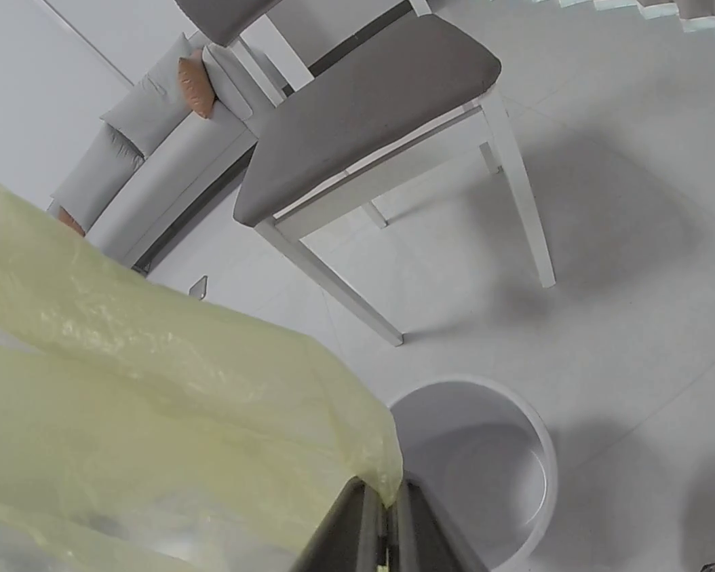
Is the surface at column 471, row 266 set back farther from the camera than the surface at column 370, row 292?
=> no
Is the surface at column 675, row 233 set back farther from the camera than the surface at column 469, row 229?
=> no
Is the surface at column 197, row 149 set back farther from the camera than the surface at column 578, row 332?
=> yes
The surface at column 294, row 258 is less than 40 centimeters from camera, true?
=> no
